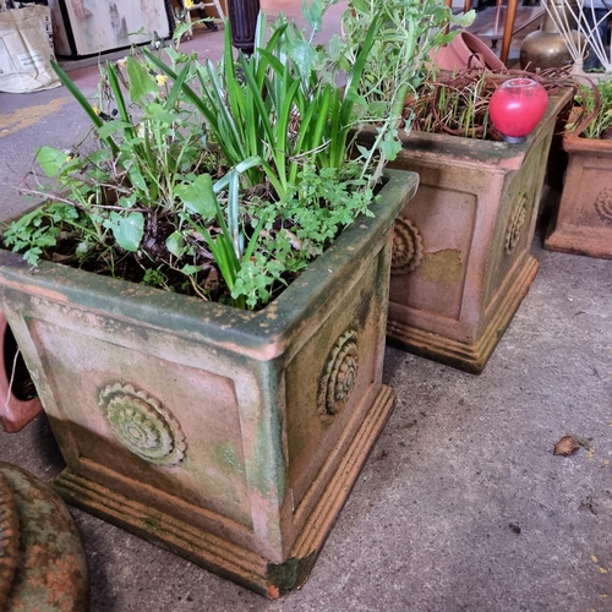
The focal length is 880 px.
How far away does the circular floral rosette at pixel (339, 375) sit from the point where this was shot?
Options: 0.72 m | 1.15 m
Answer: 1.15 m
What's the distance from my viewpoint to the planter rim at pixel (479, 146)?
Options: 6.03 m | 1.32 m | 12.87 m | 2.82 m
Answer: 1.32 m
how long is the thing, the planter rim at pixel (479, 146)
Options: 0.31 m | 0.44 m | 0.89 m | 0.63 m
Answer: 0.31 m
